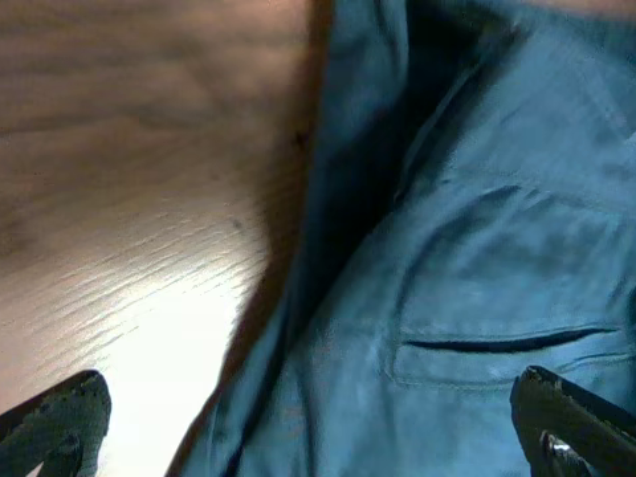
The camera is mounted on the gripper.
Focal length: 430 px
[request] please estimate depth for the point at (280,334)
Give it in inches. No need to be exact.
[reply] It's roughly 6 in from the lens.
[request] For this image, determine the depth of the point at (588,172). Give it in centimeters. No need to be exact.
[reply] Around 22 cm.
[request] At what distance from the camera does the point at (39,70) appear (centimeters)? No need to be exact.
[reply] It's 12 cm away.
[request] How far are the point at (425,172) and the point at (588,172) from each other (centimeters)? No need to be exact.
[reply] About 11 cm apart.
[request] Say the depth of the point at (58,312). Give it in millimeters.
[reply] The point at (58,312) sits about 125 mm away.
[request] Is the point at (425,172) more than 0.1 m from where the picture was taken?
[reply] yes
